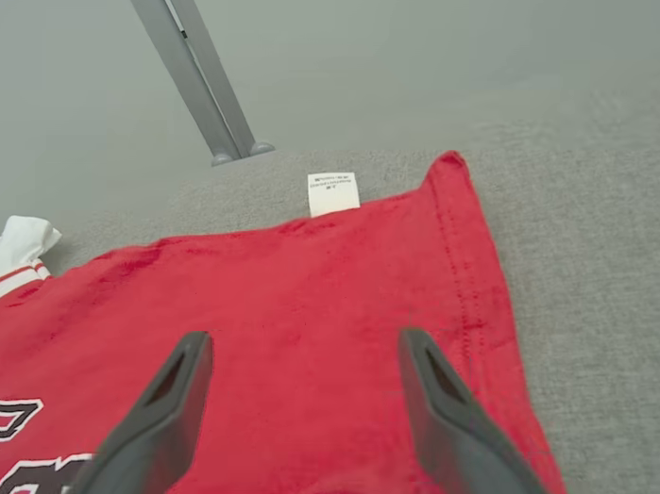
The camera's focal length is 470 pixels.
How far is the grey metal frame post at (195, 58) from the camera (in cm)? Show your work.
Physical size ≈ 7.4 cm
Edge pixels: (168, 72), (215, 48)
Size in the image = √((215 − 168)² + (72 − 48)²) = 53 px
Distance = focal length × physical size ÷ size in the image = 470 × 7.4 ÷ 53 = 65.6 cm
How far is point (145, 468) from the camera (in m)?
0.076
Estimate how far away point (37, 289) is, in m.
0.295
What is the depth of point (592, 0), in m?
0.522
